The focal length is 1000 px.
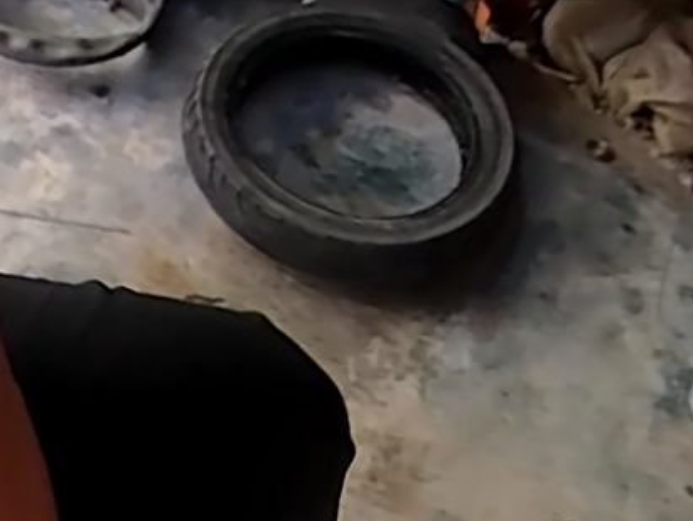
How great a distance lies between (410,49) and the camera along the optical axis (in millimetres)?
1165

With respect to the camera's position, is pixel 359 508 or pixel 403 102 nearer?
pixel 359 508

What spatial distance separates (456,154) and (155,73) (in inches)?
13.92

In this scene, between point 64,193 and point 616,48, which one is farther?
point 616,48

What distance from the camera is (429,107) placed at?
1.172m

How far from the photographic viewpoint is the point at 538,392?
0.984m

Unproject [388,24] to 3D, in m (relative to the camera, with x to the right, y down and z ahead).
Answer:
(0.047, -0.267, 1.158)

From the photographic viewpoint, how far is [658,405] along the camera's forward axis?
100.0 cm

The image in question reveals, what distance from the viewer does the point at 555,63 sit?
1.266 meters

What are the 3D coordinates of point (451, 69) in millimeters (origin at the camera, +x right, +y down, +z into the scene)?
(116, -212, 1144)

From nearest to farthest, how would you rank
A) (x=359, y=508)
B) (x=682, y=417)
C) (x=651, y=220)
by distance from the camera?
(x=359, y=508), (x=682, y=417), (x=651, y=220)

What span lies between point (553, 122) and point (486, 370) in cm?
36.8

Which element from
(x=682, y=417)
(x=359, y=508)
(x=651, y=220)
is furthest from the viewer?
(x=651, y=220)

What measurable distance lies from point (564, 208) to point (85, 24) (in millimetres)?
586

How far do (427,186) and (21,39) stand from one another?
46.5cm

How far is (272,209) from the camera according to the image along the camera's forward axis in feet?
3.231

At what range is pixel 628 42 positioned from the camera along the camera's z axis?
1222 millimetres

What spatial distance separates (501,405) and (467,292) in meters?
0.119

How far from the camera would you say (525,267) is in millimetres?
1073

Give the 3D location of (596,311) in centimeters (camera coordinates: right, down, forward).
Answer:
(25.8, 5.3, 105.7)

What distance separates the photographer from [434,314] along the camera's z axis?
1.013 m

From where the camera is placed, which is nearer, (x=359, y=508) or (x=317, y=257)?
(x=359, y=508)

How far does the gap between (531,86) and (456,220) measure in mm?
286
